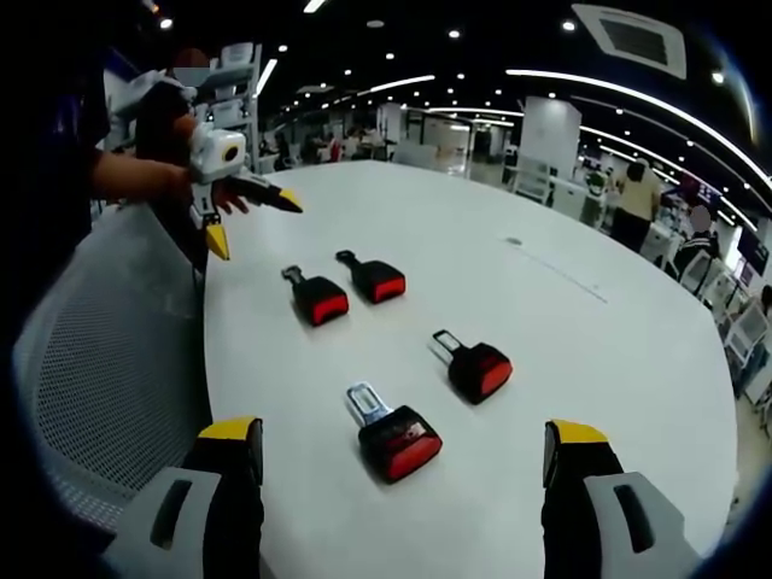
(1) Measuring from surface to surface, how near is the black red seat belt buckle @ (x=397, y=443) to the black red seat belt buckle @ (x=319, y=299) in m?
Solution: 0.09 m
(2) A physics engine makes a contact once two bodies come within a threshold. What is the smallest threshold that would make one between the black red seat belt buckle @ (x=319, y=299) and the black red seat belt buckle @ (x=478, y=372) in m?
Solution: 0.10 m
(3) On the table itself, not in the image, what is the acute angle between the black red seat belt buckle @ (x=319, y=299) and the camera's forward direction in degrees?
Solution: 44 degrees
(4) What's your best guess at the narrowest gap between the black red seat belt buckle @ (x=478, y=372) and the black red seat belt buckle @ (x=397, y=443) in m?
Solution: 0.06 m
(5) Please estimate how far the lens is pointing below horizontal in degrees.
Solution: 35 degrees
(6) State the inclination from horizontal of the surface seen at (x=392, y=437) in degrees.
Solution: 5 degrees
